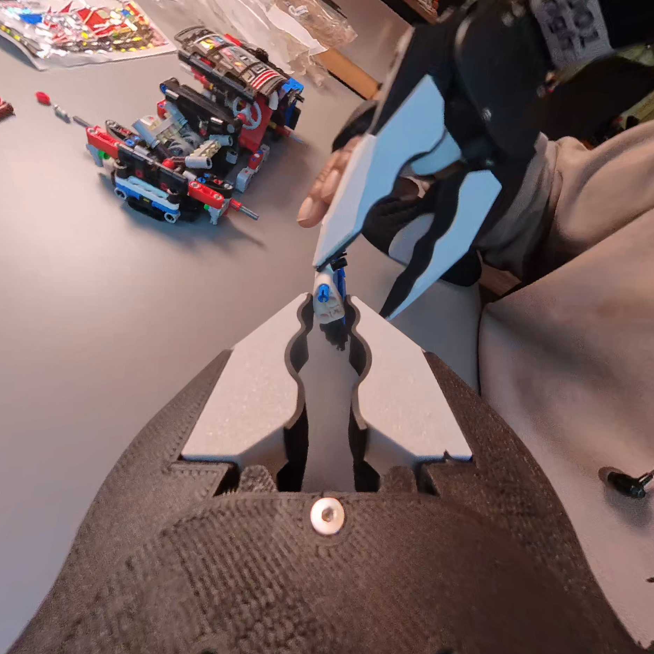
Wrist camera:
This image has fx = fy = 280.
**If I'm looking through this camera, how far away is the smooth grey table @ (103, 315)? [cm] Digits only.**
16

**Check whether the spot at pixel (576, 16) lies at a greater depth than the spot at pixel (247, 197).**
No

**How far from the camera would you say the spot at pixel (255, 383) is? [cm] Digits only.**
8

